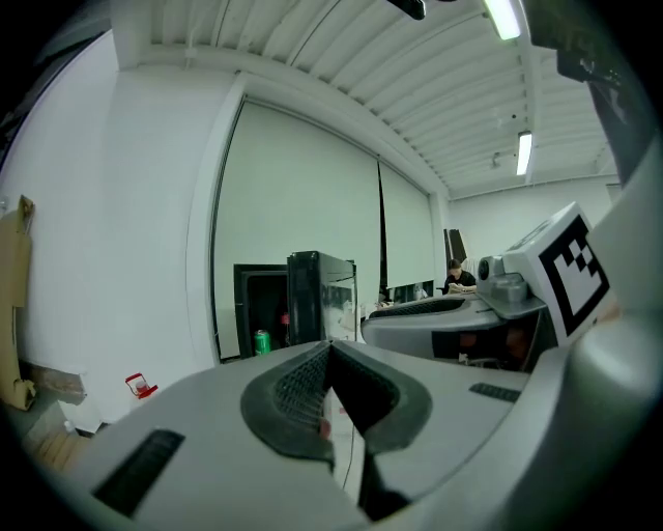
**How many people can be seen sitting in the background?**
There is one person in the background.

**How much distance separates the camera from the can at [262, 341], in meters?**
Around 0.56 m

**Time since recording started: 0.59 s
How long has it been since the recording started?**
It has been 0.59 s since the recording started.

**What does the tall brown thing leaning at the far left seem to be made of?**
It seems to be made of cardboard.

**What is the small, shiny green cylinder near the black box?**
A drink can

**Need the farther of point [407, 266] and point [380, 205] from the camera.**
Point [407, 266]

